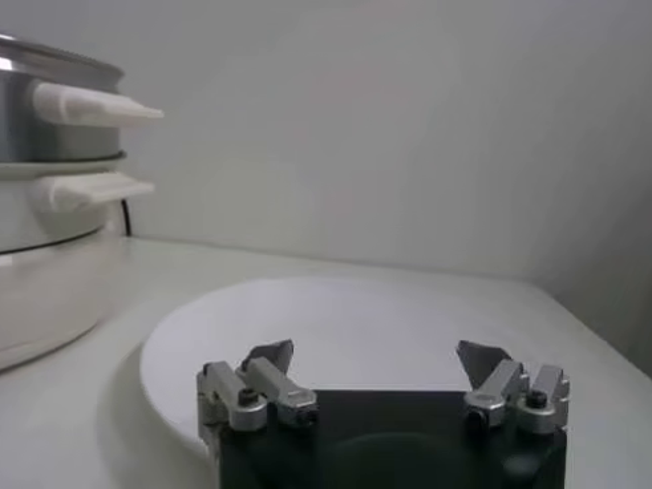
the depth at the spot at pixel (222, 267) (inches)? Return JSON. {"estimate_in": 23.3}
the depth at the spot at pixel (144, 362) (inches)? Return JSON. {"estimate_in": 11.6}
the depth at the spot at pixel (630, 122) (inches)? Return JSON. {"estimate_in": 22.8}
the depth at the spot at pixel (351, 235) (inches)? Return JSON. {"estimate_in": 25.8}
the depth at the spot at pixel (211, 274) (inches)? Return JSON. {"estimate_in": 22.0}
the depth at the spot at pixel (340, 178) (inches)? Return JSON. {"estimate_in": 25.0}
